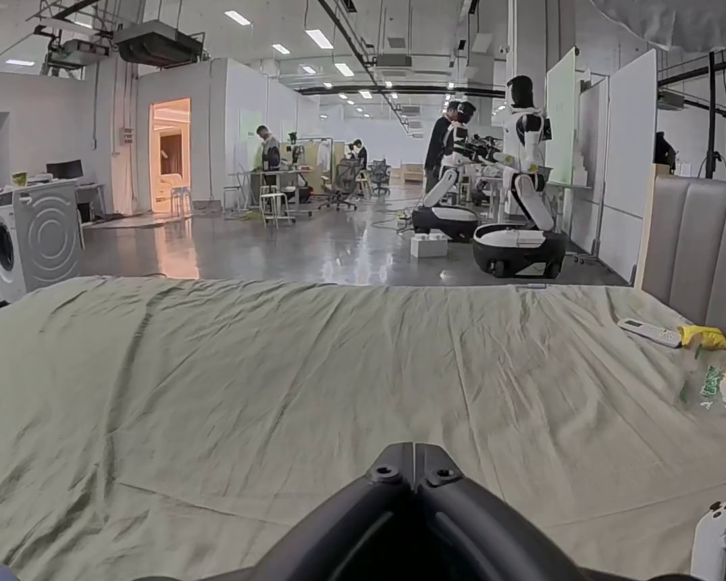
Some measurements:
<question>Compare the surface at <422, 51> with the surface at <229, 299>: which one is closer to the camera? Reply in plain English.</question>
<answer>The surface at <229, 299>.</answer>
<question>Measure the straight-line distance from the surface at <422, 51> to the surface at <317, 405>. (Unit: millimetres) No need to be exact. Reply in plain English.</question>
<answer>I get 8026 mm.</answer>
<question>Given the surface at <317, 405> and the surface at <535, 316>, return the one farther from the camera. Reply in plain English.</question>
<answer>The surface at <535, 316>.</answer>
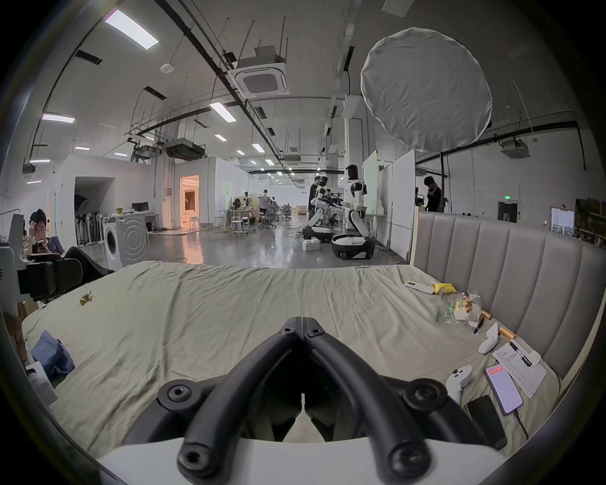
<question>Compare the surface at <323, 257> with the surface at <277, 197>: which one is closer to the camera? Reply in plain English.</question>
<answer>The surface at <323, 257>.</answer>
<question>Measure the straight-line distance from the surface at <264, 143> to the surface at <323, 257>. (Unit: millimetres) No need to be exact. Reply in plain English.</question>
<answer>I get 6365 mm.</answer>
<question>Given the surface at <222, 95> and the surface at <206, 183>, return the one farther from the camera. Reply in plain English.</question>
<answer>The surface at <206, 183>.</answer>
